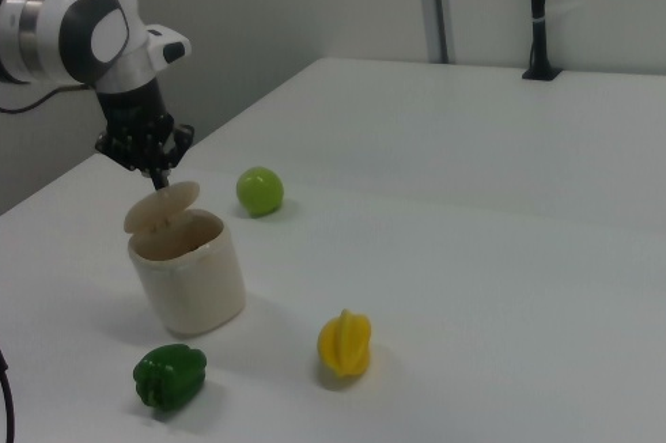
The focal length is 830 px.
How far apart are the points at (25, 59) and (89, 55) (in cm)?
6.5
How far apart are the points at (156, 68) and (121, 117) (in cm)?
7.6
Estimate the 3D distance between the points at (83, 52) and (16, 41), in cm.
6.6
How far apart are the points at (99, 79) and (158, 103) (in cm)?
8.2
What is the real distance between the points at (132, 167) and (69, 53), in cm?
27.0
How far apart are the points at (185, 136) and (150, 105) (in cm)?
6.8
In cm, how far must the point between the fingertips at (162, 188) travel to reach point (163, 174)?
3.1
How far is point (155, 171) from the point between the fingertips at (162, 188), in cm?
3.5
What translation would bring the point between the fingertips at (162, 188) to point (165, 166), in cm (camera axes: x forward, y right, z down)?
-3.4, 1.5, -2.7
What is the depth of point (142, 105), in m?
1.025
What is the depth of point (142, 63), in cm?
99.2
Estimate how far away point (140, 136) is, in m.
1.079
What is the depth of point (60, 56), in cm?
85.5
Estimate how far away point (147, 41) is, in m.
0.997
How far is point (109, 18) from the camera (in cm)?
89.0
